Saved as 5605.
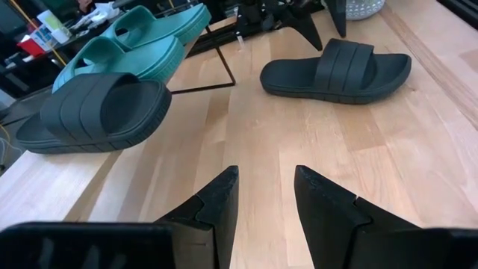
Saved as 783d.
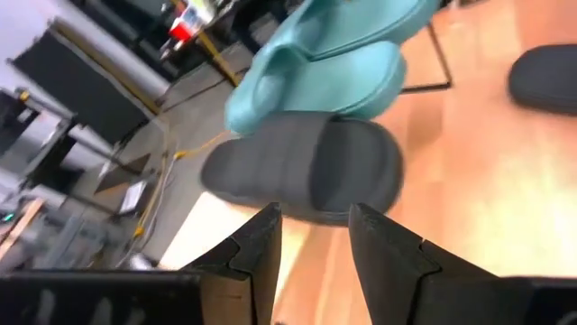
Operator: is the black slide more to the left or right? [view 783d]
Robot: Right.
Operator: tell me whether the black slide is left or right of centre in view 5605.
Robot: Left.
